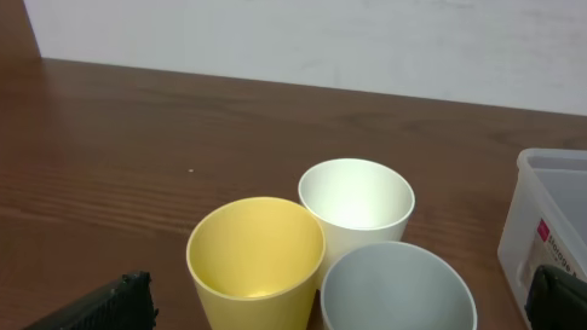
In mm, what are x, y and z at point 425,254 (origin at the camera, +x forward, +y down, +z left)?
(213, 49, -73)

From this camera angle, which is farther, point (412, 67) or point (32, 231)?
point (412, 67)

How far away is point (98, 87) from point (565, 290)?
2.077 ft

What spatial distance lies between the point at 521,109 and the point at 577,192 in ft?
1.10

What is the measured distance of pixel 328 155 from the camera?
17.78 inches

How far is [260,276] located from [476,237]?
7.77 inches

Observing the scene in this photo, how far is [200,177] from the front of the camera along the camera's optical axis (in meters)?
0.42

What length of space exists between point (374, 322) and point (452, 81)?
0.42 meters

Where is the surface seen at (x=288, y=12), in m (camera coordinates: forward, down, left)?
(0.551, -0.216, 0.006)

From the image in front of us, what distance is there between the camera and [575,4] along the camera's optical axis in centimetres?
46.5

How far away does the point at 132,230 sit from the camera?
1.150ft

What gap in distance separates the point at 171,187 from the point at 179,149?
7.0cm

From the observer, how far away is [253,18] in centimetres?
56.8

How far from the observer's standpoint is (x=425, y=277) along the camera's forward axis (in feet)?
0.71

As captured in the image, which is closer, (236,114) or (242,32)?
(236,114)

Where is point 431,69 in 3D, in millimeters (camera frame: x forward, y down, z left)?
(552, -140, -202)

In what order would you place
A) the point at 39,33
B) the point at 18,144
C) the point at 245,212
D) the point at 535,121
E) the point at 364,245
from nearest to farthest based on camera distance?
the point at 364,245 → the point at 245,212 → the point at 18,144 → the point at 535,121 → the point at 39,33

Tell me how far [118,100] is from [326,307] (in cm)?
46.7

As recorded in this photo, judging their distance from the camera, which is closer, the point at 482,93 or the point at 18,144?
the point at 18,144

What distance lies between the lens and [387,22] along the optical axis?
52.7 centimetres

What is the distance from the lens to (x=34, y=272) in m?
0.31

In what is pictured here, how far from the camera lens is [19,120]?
0.51m

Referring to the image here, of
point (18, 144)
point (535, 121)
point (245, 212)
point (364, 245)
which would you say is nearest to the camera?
point (364, 245)
